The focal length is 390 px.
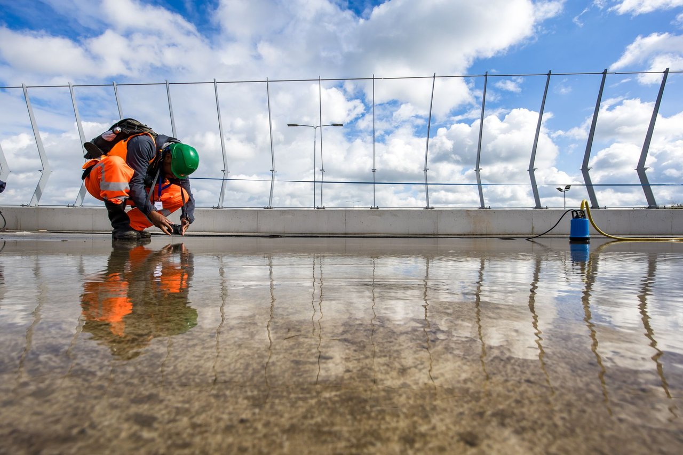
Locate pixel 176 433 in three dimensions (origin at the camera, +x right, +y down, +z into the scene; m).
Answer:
(-0.28, 0.35, 0.67)

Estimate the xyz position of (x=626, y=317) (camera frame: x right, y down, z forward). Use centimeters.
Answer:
(109, 34, 150)

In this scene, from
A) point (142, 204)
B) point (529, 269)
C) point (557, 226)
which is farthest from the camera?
point (557, 226)

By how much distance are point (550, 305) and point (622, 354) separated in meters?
0.61

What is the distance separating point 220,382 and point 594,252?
17.9ft

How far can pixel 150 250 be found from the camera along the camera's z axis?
475 cm

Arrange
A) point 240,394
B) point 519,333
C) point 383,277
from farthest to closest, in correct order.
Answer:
1. point 383,277
2. point 519,333
3. point 240,394

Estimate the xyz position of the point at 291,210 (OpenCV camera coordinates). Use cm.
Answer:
(-159, -54, 1248)

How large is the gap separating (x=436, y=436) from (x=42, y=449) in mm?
637

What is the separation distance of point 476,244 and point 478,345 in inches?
243

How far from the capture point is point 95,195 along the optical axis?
6.08 m

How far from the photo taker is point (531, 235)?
38.3 ft

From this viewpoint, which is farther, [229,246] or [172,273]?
[229,246]

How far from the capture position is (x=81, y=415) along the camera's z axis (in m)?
0.72

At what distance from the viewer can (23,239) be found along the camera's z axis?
743 centimetres

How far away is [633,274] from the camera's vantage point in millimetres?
2783

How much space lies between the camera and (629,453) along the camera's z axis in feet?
2.06

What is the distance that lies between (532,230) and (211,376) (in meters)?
12.7

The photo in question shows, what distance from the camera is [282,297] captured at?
1833 millimetres

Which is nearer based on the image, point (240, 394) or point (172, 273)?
point (240, 394)

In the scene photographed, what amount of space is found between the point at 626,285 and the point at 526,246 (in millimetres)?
4325

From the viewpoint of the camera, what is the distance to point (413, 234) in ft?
37.0

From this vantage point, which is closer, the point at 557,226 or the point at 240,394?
the point at 240,394
